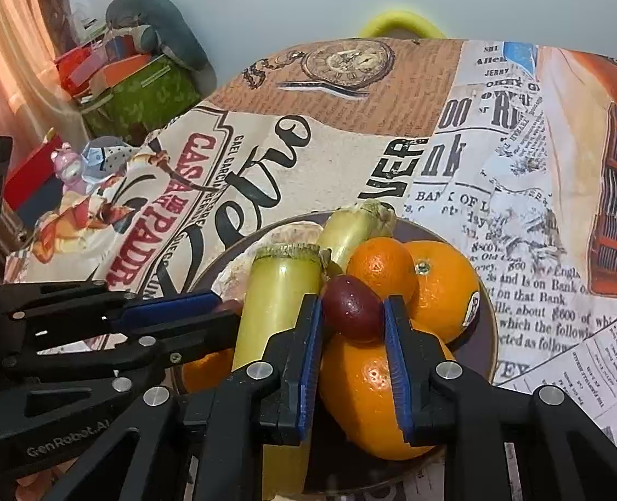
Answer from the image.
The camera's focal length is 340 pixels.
Question: Depth check: which is nearer the camera, the surface at [329, 81] or the surface at [485, 346]?
Answer: the surface at [485, 346]

Question: 9 centimeters: is the surface at [120, 294] farther than that from the camera? (yes/no)
Answer: yes

Question: Need depth of the surface at [560, 462] from the camera. Measure in cm. A rough figure will do.
Answer: about 4 centimeters

Question: Depth check: which is nearer the camera, the surface at [280, 80] or the surface at [484, 262]?
Answer: the surface at [484, 262]

Question: How far does the camera sit from the surface at [96, 260] (cm)? A rough figure will do.
Answer: about 30 centimeters

Question: Please compute the straight-line distance between the surface at [485, 346] and the surface at [96, 260]. Measure in cm. A rough figure will do.
Answer: about 35 centimeters

